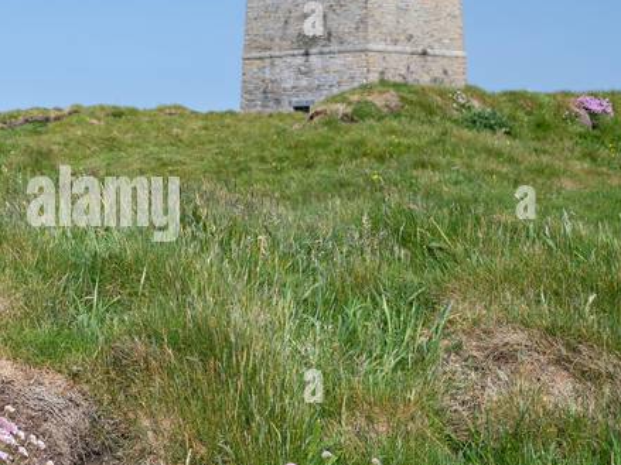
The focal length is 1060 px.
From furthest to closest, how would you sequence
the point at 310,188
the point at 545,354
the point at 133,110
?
1. the point at 133,110
2. the point at 310,188
3. the point at 545,354

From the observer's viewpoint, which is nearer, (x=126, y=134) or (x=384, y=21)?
(x=126, y=134)

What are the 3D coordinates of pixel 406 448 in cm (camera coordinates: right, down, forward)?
(44, 102, 512)

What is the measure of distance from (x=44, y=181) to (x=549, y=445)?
20.1ft

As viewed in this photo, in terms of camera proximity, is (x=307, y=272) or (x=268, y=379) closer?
(x=268, y=379)

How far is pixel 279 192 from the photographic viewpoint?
15457 millimetres

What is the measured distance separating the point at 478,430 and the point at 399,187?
9368 millimetres

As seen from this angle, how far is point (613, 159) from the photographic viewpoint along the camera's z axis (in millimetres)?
23934

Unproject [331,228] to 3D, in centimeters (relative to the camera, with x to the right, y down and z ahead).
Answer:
(15, -3, 856)

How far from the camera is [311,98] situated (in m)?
39.9

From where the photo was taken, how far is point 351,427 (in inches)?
205

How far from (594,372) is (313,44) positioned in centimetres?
3393

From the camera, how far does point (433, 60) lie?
41.5 m

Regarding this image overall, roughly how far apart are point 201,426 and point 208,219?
3.48 meters

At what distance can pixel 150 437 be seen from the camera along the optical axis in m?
4.91

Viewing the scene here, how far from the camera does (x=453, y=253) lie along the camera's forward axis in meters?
7.92

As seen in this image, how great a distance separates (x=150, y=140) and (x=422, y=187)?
13.1m

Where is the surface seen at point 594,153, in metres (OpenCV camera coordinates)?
(5.98, -1.69, 24.62)

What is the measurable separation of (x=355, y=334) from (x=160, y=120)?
83.1ft

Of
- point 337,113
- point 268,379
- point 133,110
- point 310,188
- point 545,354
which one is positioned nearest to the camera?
point 268,379

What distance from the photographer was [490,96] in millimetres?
28928

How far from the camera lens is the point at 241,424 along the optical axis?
16.2ft

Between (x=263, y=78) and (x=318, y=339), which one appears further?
(x=263, y=78)
